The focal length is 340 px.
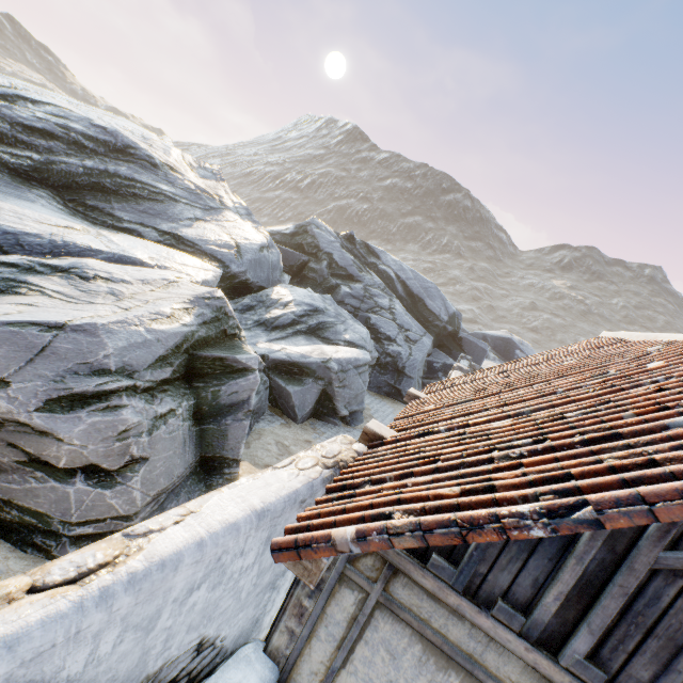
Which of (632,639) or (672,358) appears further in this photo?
(672,358)

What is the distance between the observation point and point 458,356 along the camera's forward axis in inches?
880

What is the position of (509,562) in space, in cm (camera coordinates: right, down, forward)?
(120, 158, 244)

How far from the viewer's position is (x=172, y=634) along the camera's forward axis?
244cm

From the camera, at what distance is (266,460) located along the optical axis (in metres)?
8.36

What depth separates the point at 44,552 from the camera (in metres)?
4.46

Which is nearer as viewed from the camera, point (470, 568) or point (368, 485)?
point (470, 568)

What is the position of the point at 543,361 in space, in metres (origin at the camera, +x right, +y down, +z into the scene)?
(4.12, 0.40, 6.96)

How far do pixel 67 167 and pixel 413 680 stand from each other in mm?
15135

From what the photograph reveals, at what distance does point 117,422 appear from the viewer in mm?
4344

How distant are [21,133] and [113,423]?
474 inches

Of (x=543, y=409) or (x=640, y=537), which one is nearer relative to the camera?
(x=640, y=537)

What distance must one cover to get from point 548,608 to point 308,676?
8.33ft

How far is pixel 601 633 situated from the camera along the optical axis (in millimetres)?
2213

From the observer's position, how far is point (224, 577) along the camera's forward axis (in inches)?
106

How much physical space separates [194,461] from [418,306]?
60.7 feet

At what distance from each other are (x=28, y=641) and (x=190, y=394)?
4754 mm

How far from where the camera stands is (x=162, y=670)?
256 centimetres

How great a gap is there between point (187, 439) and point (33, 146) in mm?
11586

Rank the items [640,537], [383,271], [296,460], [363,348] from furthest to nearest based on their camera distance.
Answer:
[383,271]
[363,348]
[296,460]
[640,537]

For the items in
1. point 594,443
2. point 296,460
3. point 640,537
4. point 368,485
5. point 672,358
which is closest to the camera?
point 640,537

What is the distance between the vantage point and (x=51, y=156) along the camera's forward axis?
10891 mm

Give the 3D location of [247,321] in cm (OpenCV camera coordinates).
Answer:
(-350, -73, 1266)
